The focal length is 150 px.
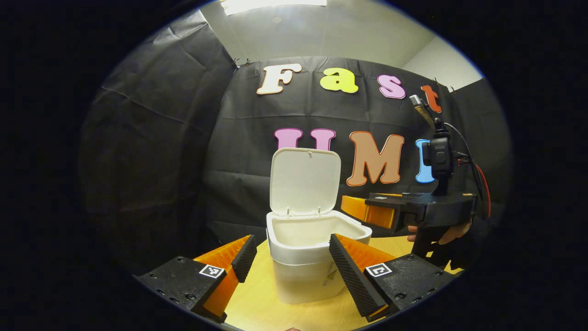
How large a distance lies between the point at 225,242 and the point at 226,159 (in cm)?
60.9

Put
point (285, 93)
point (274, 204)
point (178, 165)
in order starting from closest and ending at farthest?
point (274, 204) < point (178, 165) < point (285, 93)

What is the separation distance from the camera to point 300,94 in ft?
2.40

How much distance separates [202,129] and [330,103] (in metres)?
0.71

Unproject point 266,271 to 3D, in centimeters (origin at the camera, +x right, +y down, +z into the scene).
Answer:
(-9.1, 39.8, 36.0)

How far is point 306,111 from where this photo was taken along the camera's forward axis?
0.72 m

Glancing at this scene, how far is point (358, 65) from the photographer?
0.68 meters

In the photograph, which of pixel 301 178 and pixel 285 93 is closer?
pixel 301 178

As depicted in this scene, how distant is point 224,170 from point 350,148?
2.275 feet

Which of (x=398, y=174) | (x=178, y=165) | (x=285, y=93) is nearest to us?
(x=178, y=165)

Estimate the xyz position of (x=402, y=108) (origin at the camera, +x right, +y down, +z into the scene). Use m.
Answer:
(0.624, -0.382, 0.600)

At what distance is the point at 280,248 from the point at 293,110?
2.402ft

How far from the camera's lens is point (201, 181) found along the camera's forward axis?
709 millimetres

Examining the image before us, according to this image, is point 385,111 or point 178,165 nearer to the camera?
point 178,165

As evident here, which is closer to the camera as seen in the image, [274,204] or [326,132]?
[274,204]

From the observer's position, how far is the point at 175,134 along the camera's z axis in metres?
0.44

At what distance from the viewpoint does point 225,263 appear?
7.6cm

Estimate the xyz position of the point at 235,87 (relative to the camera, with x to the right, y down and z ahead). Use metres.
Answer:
(-0.403, -0.622, 0.803)

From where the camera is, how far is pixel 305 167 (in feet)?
1.20

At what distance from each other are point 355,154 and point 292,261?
0.61 metres

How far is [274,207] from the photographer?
355 mm

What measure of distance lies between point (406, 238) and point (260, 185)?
0.87 meters

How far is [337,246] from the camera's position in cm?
11.0
